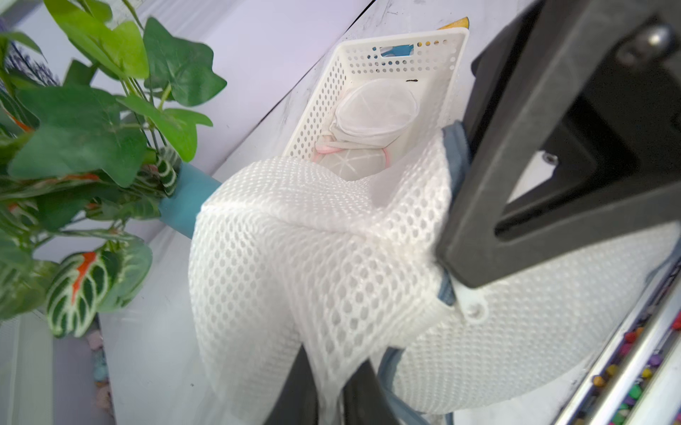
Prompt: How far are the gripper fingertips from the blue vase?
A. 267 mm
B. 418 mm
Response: A

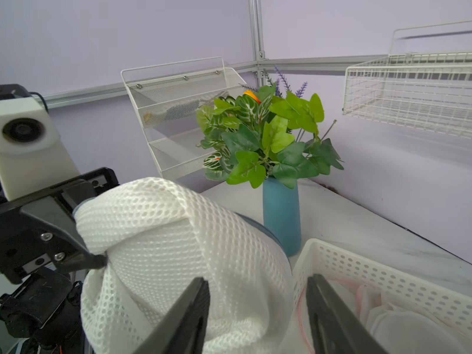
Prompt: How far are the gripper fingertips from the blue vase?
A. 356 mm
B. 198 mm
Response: A

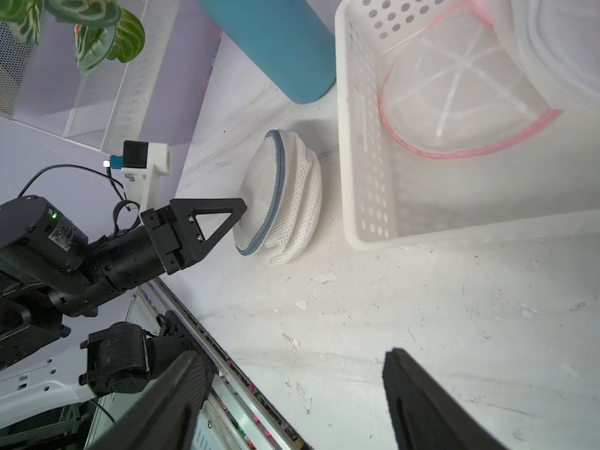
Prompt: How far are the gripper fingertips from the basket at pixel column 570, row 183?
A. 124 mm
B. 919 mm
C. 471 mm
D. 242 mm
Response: D

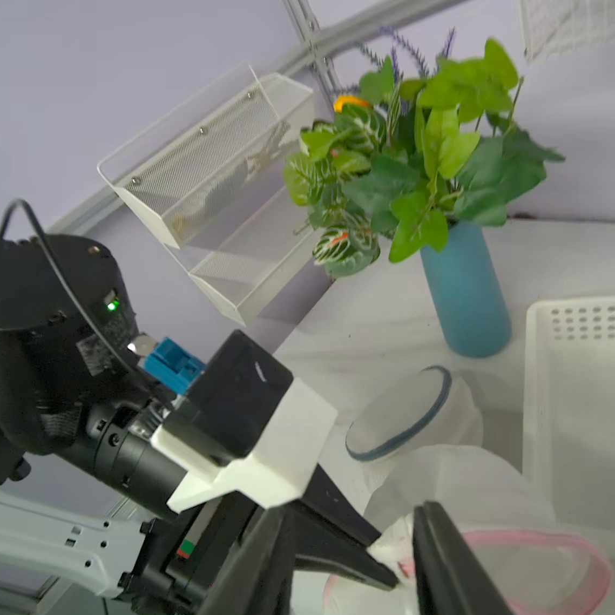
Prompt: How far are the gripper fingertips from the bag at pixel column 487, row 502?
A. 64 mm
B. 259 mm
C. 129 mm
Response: C

